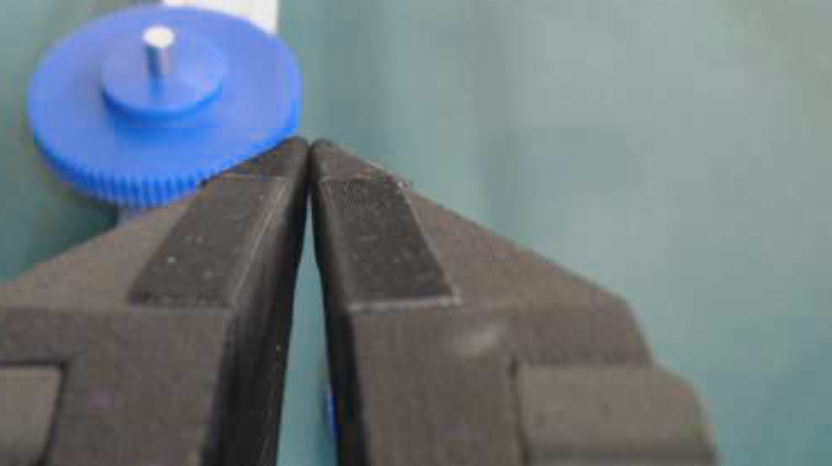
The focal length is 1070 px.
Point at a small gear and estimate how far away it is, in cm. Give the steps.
Pixel: (149, 101)
Opposite edges: (45, 157), (272, 36)
Span in the image = sqrt((272 - 45)^2 + (157 - 36)^2) = 257 px
Physical span: about 12.2 cm
Depth = focal length * physical span / span in the image = 1070 * 12.2 / 257 = 50.8 cm
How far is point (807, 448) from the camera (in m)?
0.402
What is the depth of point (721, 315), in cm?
46.0
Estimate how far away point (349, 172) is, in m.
0.143
